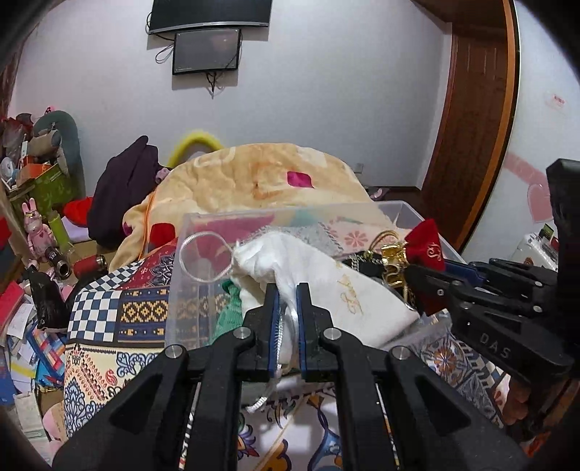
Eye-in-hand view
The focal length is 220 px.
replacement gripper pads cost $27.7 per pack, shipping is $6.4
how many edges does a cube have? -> 12 edges
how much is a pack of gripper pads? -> $27.7 per pack
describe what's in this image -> A black gripper reaches toward a clear plastic bin holding a white cloth bag and other items, set on a patterned patchwork cover in a cluttered room.
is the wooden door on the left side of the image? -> No, the wooden door is on the right side.
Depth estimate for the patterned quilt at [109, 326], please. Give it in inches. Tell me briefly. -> Around 6.3 inches.
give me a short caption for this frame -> Black gripper reaching into a clear bin of fabric items in a cluttered room.
